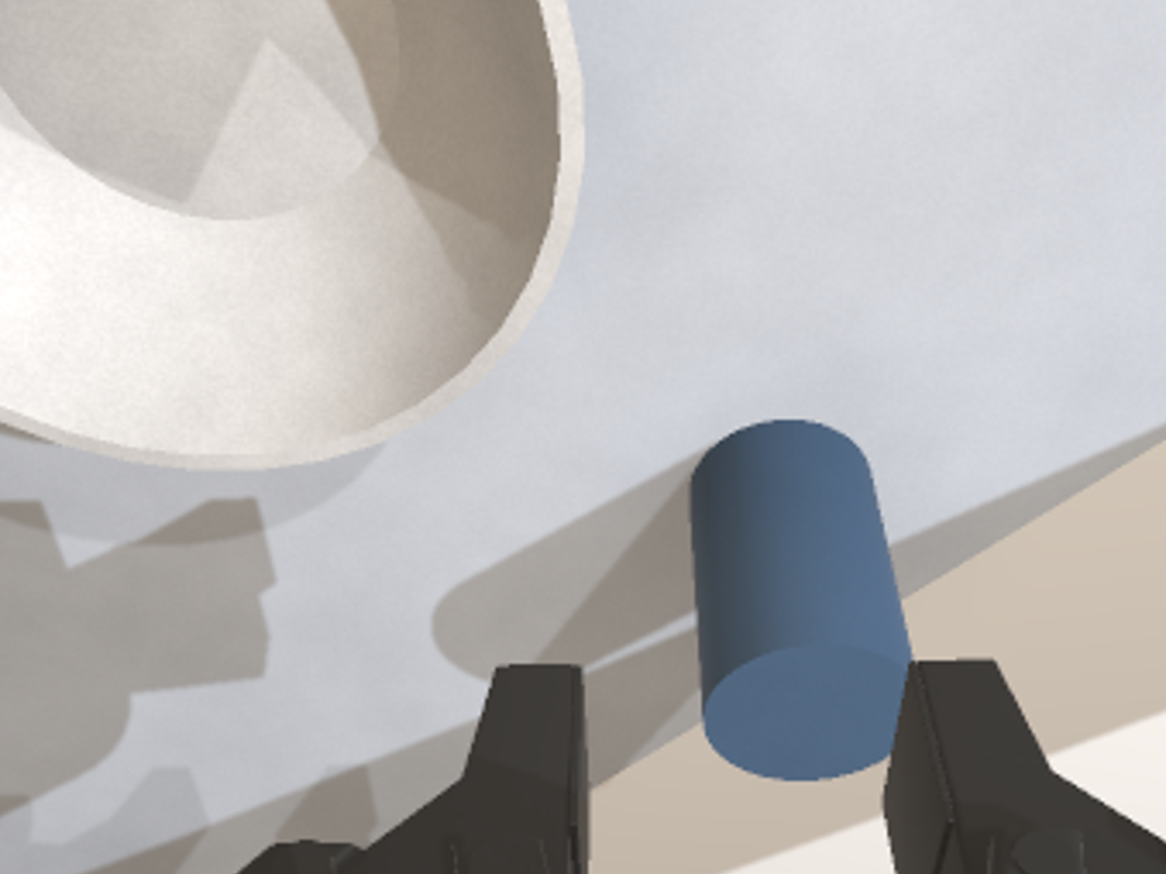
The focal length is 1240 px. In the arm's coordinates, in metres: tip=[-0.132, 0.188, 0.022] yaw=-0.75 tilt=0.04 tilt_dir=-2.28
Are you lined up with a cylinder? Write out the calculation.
Cylinder: pixel (796, 603)
Where the gripper would land: (693, 206)
Gap right in the picture ~ 0.015 m
Gap up in the picture ~ -0.044 m
Picture right, in the arm's axes = (cos(yaw), sin(yaw)) = (cos(-0.75), sin(-0.75)) = (0.732, -0.682)
Picture up, in the arm's axes = (-sin(yaw), cos(yaw)) = (0.682, 0.732)
Move = gap right * picture right + gap up * picture up = 0.015 * (0.732, -0.682) + (-0.044) * (0.682, 0.732) = (-0.019, -0.042) m
New position = tip + move = (-0.132, 0.188) + (-0.019, -0.042) = (-0.151, 0.146) m
Distance to move = sqrt((-0.019)**2 + (-0.042)**2) = 0.046 m
Lined up (within 0.02 m)? 0.046 >= 0.02, so no
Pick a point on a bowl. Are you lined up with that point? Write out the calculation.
Bowl: pixel (166, 146)
Where the gripper would land: (693, 206)
Gap right in the picture ~ -0.078 m
Gap up in the picture ~ 0.013 m
Picture right, in the arm's axes = (cos(yaw), sin(yaw)) = (cos(-0.75), sin(-0.75)) = (0.732, -0.682)
Picture up, in the arm's axes = (-sin(yaw), cos(yaw)) = (0.682, 0.732)
Move = gap right * picture right + gap up * picture up = -0.078 * (0.732, -0.682) + 0.013 * (0.682, 0.732) = (-0.048, 0.063) m
New position = tip + move = (-0.132, 0.188) + (-0.048, 0.063) = (-0.180, 0.251) m
Distance to move = sqrt((-0.048)**2 + 0.063**2) = 0.079 m
Lined up (within 0.02 m)? 0.079 >= 0.02, so no
